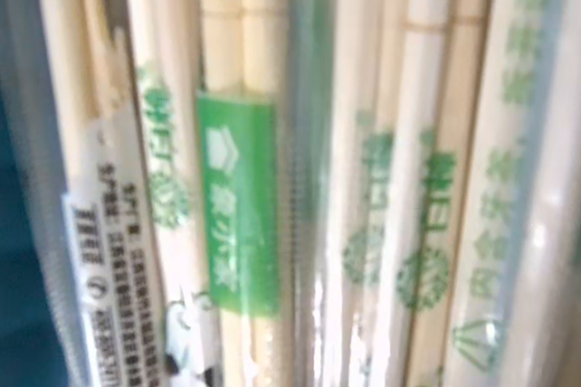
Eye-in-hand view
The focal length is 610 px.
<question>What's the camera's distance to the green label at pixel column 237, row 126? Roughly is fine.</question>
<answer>7 cm</answer>
